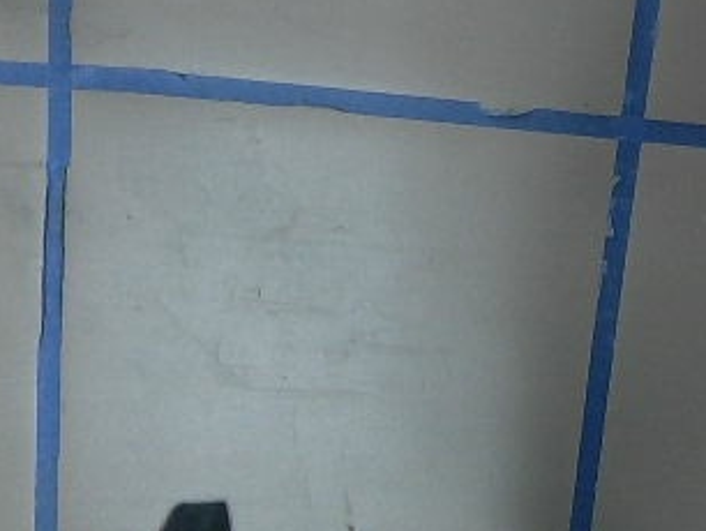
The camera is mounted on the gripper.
Operator: need distance the point at (372, 144) to the point at (448, 70)
Measure in m. Tell me briefly.
Robot: Around 0.045 m.
Operator: Estimate the distance that separates the point at (363, 372) and the point at (695, 409). Measure in m. Tell me briefly.
Robot: Looks like 0.147 m.
Operator: I'd like to know the distance between the point at (395, 174) and the point at (469, 225). Measure in m. Tell me briefly.
Robot: About 0.038 m, straight-line.
Operator: How far into the scene is the point at (372, 144), counting from the camera (m)? Tell me briefly.
Robot: Estimated at 0.457 m.
Operator: The point at (104, 285) — depth (m)? Tell me briefly.
Robot: That's 0.482 m.
